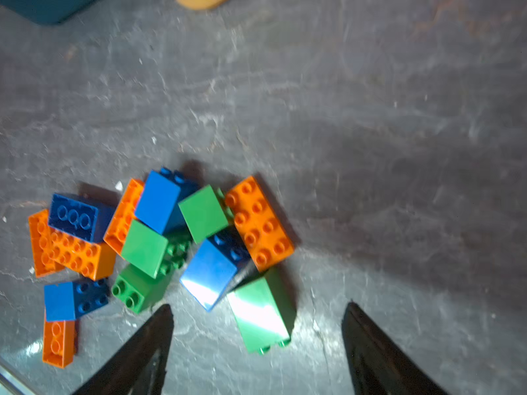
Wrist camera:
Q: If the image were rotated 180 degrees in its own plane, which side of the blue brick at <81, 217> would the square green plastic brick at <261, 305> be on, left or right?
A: left
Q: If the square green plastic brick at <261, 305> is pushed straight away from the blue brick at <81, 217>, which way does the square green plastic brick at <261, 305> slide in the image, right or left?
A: right
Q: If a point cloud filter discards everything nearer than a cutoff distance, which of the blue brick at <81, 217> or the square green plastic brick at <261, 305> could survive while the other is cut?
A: the blue brick
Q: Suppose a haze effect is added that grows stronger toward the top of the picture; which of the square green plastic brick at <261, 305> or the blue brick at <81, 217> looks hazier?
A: the blue brick
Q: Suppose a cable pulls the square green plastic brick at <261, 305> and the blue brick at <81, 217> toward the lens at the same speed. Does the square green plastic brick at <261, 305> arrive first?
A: yes
